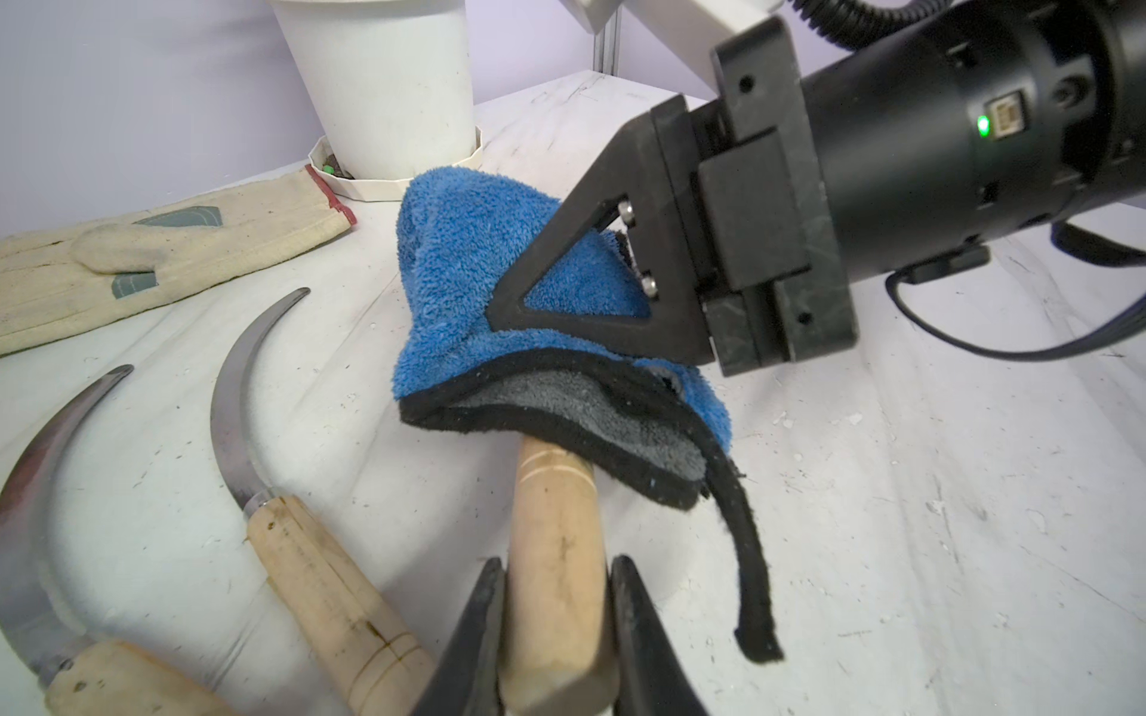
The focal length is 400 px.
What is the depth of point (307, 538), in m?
0.151
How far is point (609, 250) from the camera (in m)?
0.142
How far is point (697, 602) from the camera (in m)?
0.155
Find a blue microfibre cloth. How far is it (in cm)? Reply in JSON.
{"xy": [471, 267], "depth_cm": 14.0}
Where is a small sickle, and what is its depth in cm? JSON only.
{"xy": [554, 515], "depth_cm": 9.1}
